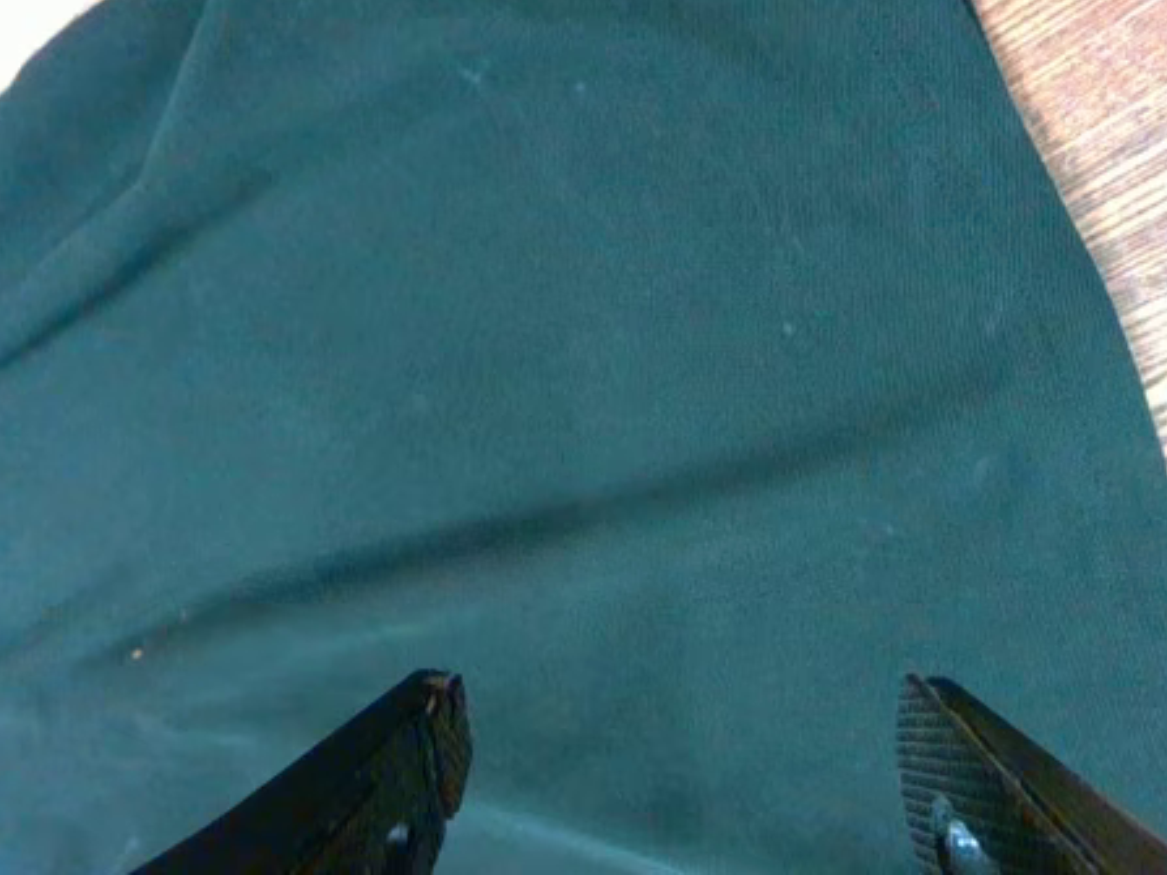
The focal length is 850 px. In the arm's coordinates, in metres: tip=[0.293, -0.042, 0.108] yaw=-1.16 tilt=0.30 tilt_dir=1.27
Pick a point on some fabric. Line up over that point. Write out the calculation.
Fabric: pixel (484, 312)
Going straight down, the gripper lands at: (796, 436)
Offset right in the image ~ -0.082 m
Offset up in the image ~ 0.028 m
Image right, in the arm's axes = (cos(yaw), sin(yaw)) = (cos(-1.16), sin(-1.16)) = (0.399, -0.917)
Image up, in the arm's axes = (-sin(yaw), cos(yaw)) = (0.917, 0.399)
Move = offset right * image right + offset up * image up = -0.082 * (0.399, -0.917) + 0.028 * (0.917, 0.399) = (-0.007, 0.086) m
Goal = tip + move = (0.293, -0.042) + (-0.007, 0.086) = (0.286, 0.044) m
Distance to move = sqrt((-0.007)**2 + 0.086**2) = 0.086 m
Lined up before the move (within 0.02 m)? 0.086 >= 0.02, so no
